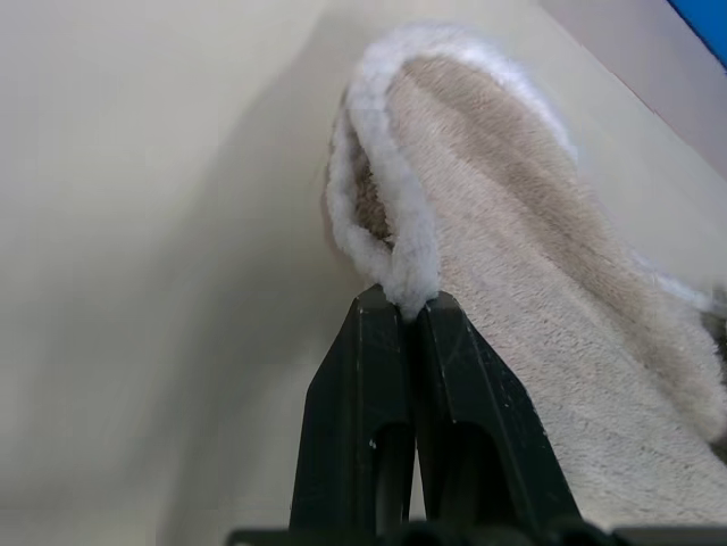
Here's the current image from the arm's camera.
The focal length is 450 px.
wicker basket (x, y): Can't see any wicker basket.
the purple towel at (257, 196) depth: Purple towel not visible.
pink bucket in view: False.
